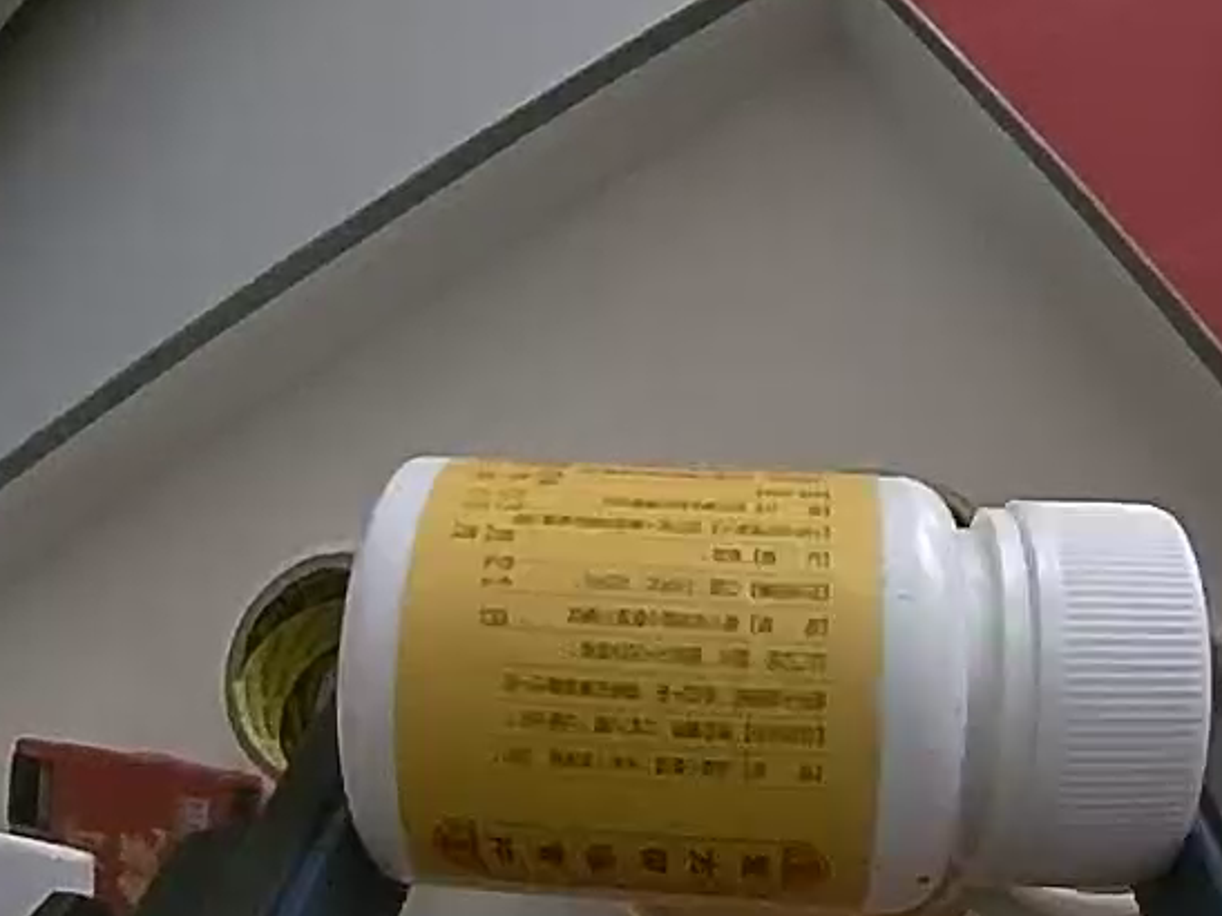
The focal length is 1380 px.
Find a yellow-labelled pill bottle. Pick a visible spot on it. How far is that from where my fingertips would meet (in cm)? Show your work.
Where the fingertips would meet: pixel (782, 727), depth ≈ 12.9 cm
Yellow-labelled pill bottle: pixel (599, 678), depth ≈ 9.1 cm
Forward = object depth - fingertip depth = 9.1 - 12.9 = -3.8 cm
Right of the fingertips ≈ -1.3 cm
Down from the fingertips ≈ -1.4 cm
Straight-line distance = sqrt(forward^2 + right^2 + down^2) = sqrt((-3.8)^2 + (-1.3)^2 + (-1.4)^2) = 4.3 cm
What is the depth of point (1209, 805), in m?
0.094
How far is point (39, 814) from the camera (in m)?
0.228
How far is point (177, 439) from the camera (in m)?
0.273
